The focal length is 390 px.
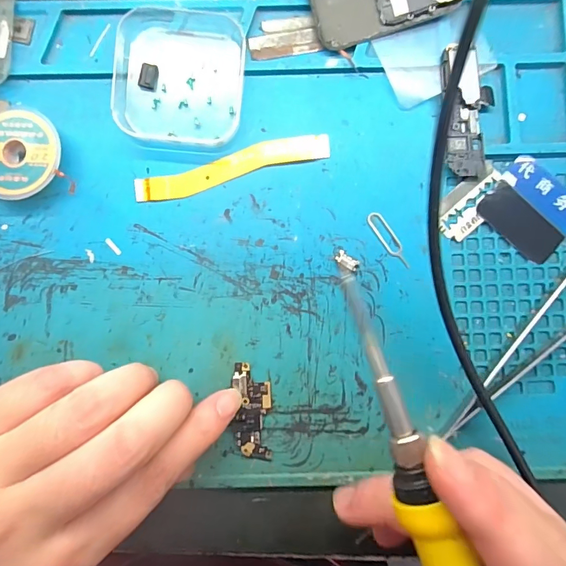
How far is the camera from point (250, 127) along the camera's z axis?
19.6 cm

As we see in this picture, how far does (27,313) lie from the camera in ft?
0.638

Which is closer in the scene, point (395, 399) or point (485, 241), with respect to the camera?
point (395, 399)

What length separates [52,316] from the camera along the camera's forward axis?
0.195 metres

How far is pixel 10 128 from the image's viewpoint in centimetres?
17.9

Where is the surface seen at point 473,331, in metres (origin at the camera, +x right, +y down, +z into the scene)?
(0.095, 0.023, 0.205)

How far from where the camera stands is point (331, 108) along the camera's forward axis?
7.80 inches

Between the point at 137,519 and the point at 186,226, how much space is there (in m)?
0.127

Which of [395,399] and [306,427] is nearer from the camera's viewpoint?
[395,399]

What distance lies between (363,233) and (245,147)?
76 mm

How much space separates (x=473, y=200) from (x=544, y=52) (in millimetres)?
87

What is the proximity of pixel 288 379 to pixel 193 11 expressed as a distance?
0.646 feet

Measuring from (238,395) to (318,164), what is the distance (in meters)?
0.122

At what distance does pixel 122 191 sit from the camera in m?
0.195

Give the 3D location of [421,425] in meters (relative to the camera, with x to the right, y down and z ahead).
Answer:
(0.067, 0.069, 0.205)

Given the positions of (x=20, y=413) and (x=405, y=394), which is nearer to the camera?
(x=20, y=413)

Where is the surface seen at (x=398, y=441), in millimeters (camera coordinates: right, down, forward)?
(38, 53, 140)

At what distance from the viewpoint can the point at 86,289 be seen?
19.6 cm

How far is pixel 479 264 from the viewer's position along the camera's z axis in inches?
8.04

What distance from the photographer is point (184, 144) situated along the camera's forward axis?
195mm

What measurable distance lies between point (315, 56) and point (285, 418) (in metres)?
0.187
